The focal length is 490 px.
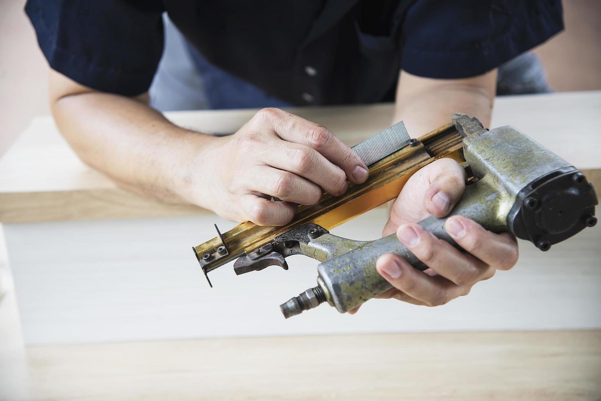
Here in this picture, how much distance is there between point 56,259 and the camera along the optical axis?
0.66 meters

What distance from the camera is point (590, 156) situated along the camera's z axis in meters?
0.59

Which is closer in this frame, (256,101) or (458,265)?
(458,265)

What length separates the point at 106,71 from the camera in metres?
0.63

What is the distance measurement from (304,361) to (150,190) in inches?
11.8

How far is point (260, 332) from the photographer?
0.69 m

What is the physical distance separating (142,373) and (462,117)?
51 centimetres

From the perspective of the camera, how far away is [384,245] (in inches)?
14.2

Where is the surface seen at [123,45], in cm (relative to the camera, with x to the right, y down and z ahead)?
(-23, -20, 63)

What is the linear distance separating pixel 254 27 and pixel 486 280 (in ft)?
1.64

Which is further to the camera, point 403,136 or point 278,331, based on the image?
point 278,331

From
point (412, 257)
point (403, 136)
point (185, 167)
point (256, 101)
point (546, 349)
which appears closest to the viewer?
point (412, 257)

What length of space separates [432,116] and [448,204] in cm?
24

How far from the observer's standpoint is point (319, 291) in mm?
352

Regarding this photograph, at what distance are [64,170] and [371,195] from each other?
44 centimetres

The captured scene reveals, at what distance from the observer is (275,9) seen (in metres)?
0.70

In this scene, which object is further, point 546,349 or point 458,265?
point 546,349

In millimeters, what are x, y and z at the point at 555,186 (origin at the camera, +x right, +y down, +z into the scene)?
(174, -9, 332)

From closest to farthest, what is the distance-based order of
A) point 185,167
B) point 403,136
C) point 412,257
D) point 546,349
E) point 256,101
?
point 412,257, point 403,136, point 185,167, point 546,349, point 256,101

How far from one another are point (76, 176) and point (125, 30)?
0.20 metres

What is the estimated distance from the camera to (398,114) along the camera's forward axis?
2.10ft

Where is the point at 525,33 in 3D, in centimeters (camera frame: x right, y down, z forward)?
(28, -21, 61)
